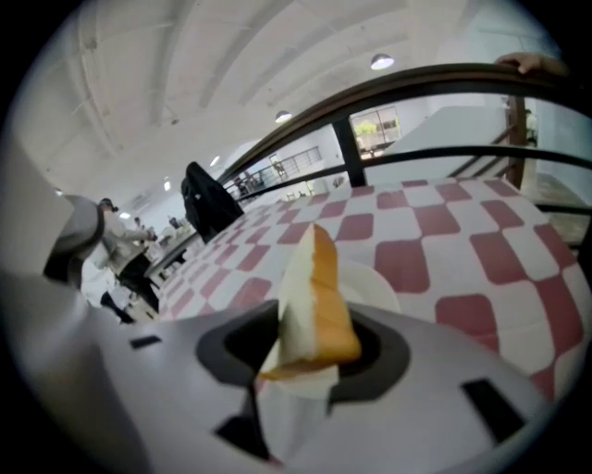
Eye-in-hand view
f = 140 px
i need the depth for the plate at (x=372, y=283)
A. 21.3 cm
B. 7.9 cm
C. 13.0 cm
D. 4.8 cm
C
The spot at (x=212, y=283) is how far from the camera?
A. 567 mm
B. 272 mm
B
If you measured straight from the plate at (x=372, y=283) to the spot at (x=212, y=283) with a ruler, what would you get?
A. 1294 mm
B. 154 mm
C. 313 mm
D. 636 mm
C
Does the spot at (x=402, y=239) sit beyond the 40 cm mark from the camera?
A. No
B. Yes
A
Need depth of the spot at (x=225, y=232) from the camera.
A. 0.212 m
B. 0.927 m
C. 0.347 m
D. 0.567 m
D
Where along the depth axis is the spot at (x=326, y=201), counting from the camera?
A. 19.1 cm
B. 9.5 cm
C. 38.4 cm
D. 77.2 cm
C
